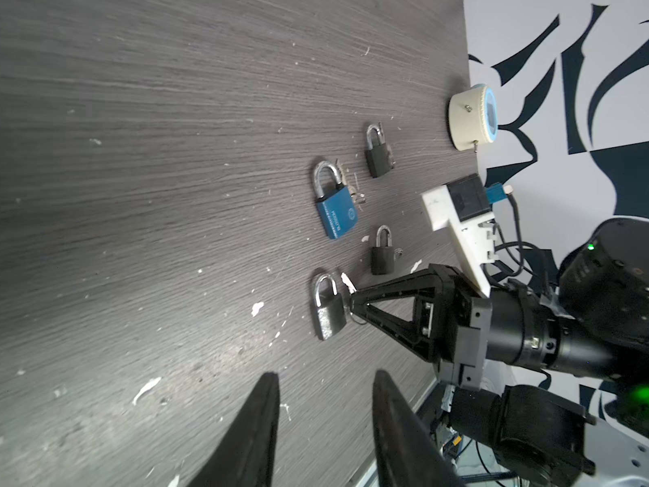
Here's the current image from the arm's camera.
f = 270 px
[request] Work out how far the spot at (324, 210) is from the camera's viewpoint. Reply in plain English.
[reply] Roughly 0.236 m from the viewpoint.
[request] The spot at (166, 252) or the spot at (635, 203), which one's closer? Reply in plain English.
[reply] the spot at (166, 252)
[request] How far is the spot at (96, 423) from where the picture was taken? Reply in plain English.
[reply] Roughly 0.141 m from the viewpoint.
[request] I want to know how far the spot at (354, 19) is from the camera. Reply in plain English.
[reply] It's about 0.276 m away.
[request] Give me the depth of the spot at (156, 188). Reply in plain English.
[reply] The camera is 0.156 m from the spot at (156, 188).
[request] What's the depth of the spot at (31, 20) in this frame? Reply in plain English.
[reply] Its depth is about 0.120 m.
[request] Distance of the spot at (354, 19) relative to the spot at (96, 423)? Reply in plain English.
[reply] About 0.364 m, straight-line.
